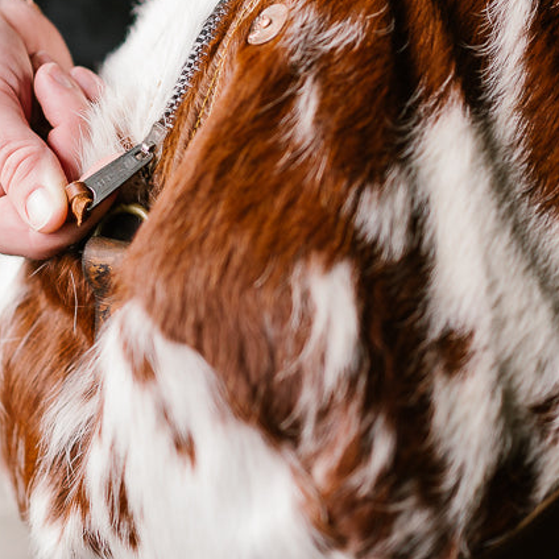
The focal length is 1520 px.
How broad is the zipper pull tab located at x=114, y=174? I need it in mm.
9 mm.
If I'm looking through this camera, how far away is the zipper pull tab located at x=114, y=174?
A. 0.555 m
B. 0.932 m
A
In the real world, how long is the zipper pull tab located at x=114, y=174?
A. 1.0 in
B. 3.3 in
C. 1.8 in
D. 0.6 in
C
